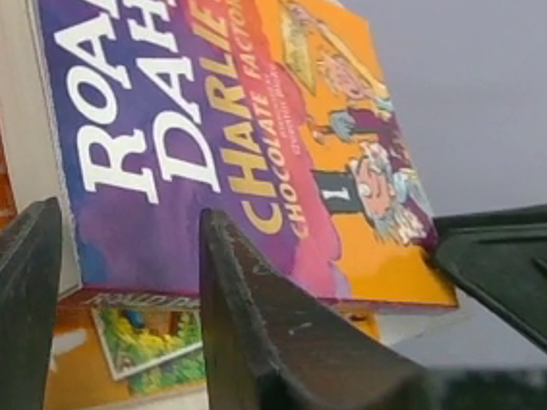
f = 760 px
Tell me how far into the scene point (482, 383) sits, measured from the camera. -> 1.4 inches
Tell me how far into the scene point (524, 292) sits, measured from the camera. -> 11.4 inches
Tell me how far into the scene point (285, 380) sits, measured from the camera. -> 2.7 inches
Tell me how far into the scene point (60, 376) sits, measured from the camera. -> 6.8 inches
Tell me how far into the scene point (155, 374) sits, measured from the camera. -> 7.8 inches
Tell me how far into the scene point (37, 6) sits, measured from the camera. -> 6.4 inches
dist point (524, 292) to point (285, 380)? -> 9.4 inches
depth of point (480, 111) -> 33.0 inches
